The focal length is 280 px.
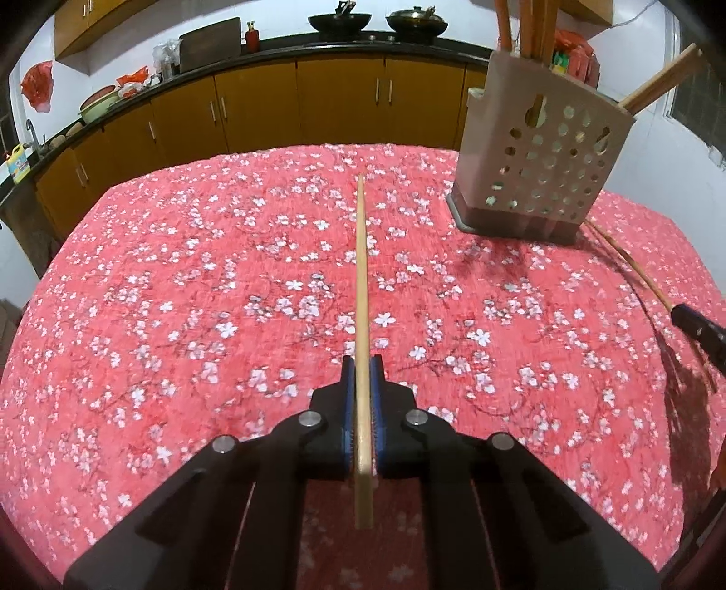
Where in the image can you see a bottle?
[18,163]

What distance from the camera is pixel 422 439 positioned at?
7.2 cm

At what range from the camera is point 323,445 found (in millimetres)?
70

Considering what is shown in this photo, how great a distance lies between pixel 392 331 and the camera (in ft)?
0.499

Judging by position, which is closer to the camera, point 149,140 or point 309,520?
point 309,520

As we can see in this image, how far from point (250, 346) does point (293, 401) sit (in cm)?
4.0

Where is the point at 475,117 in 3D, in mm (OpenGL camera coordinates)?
(80, 126, -156)

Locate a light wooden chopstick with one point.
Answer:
(361,272)

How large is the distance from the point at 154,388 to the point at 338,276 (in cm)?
13.5

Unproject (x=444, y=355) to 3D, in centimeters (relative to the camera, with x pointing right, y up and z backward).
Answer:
(4.5, -3.2, -14.3)

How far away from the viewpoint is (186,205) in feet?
0.769

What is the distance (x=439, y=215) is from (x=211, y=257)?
0.186 meters

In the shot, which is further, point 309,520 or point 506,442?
point 309,520

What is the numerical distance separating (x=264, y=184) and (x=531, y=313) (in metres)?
0.258

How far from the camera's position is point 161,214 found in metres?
0.228

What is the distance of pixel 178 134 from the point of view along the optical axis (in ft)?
3.270

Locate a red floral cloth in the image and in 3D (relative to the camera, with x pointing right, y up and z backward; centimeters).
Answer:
(204, 272), at (-11.2, 1.7, -17.6)

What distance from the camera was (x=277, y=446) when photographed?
6.6 cm

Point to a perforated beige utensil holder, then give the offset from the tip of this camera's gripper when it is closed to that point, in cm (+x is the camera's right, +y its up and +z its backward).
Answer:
[544,168], offset (13.4, 12.8, -2.5)

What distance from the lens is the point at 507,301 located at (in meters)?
0.166

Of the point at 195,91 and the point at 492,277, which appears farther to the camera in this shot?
the point at 195,91
